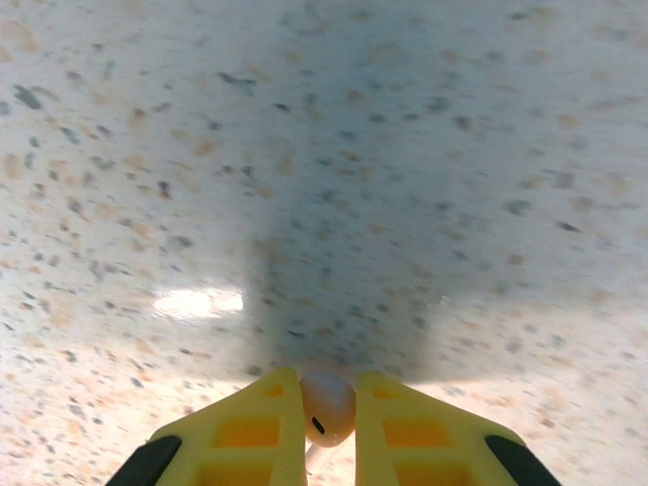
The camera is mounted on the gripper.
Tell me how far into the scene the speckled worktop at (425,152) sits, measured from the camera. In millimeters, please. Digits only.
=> 76
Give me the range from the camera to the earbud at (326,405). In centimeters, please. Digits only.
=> 8.6
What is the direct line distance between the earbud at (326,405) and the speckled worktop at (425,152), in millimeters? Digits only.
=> 57
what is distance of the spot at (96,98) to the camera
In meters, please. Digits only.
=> 0.074
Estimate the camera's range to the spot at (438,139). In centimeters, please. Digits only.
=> 7.5
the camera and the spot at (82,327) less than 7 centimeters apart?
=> no
